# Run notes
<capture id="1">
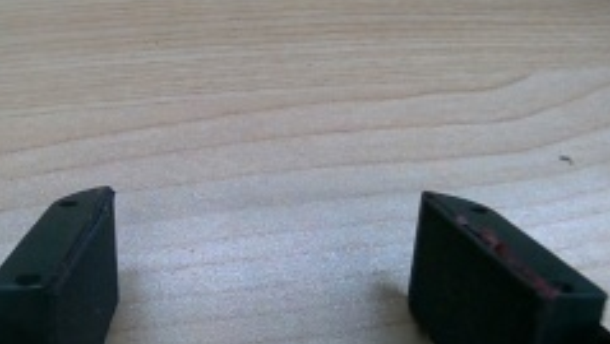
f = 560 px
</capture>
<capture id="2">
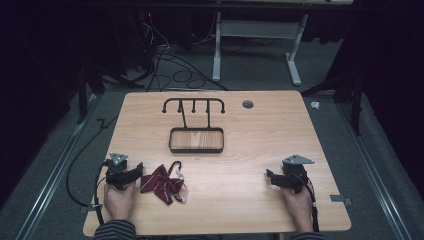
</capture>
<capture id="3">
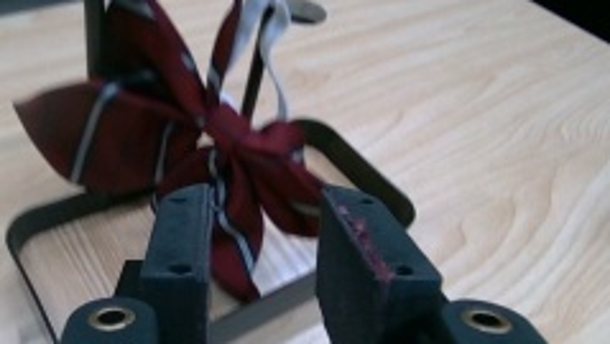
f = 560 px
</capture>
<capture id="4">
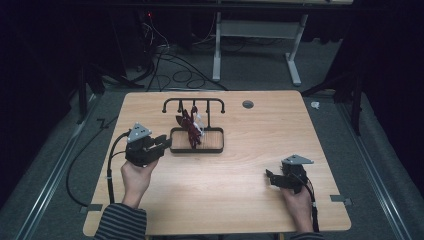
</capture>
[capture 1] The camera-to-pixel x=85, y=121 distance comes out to 12.3 cm.
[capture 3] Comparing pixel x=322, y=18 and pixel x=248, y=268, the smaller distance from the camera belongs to pixel x=248, y=268.
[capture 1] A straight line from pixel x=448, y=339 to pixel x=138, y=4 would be 11.4 cm long.
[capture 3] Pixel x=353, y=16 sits 52.2 cm from the camera.
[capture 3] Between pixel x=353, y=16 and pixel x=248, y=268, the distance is 33.3 cm.
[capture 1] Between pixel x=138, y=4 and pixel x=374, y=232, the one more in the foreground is pixel x=374, y=232.
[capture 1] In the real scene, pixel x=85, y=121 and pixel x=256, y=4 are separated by 5.8 cm, point to point.
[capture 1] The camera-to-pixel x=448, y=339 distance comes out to 8.6 cm.
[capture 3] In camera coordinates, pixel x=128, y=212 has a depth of 29.0 cm.
